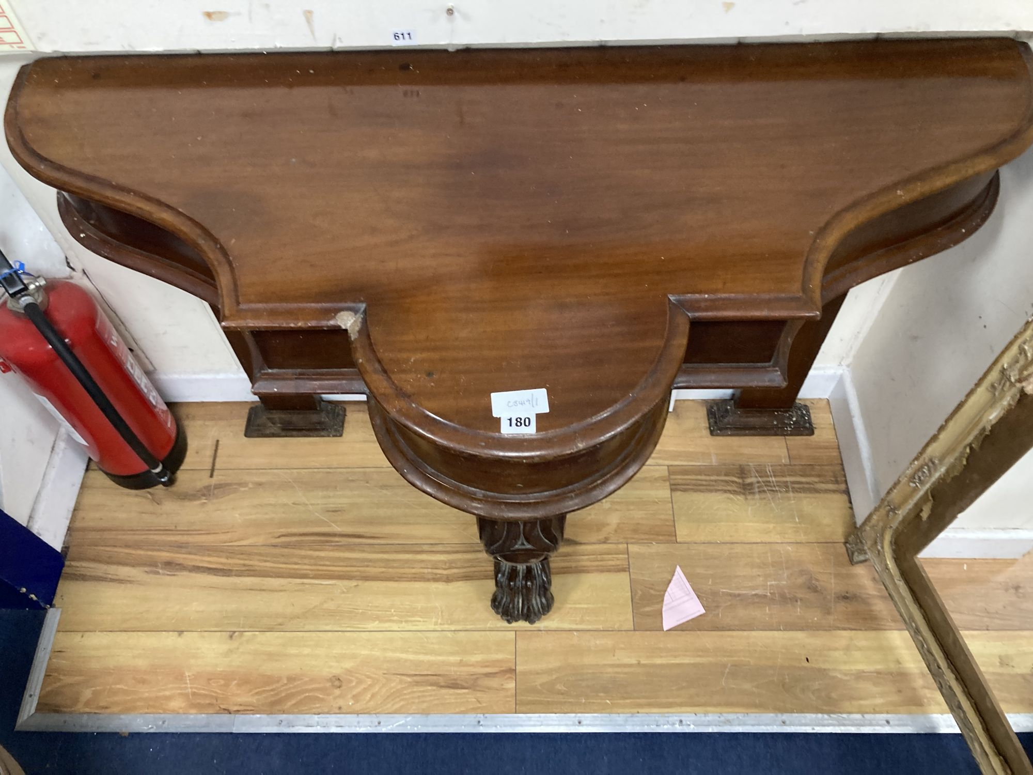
From the image, the width of the table leg at (777,400) is estimated at 0.5 feet.
Edge to edge, the pink paper scrap spans 0.2 feet.
To fit around the carved lion paw foot, the fingers should spread 0.4 feet.
From the carved lion paw foot at (521,590) to the table leg at (777,400) it is 2.0 feet.
